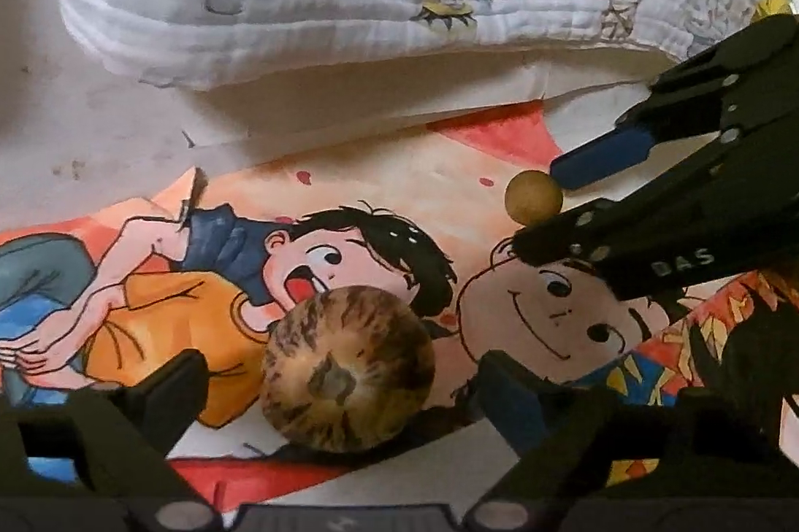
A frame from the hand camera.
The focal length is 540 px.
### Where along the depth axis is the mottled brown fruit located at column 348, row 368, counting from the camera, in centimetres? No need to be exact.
The mottled brown fruit located at column 348, row 368 sits about 14 centimetres away.

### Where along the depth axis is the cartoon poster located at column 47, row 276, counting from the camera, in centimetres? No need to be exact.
The cartoon poster located at column 47, row 276 sits about 21 centimetres away.

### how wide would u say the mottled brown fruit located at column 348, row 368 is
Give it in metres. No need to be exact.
roughly 0.05 metres

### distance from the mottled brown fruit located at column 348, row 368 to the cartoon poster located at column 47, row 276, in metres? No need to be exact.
Around 0.14 metres, point to point.

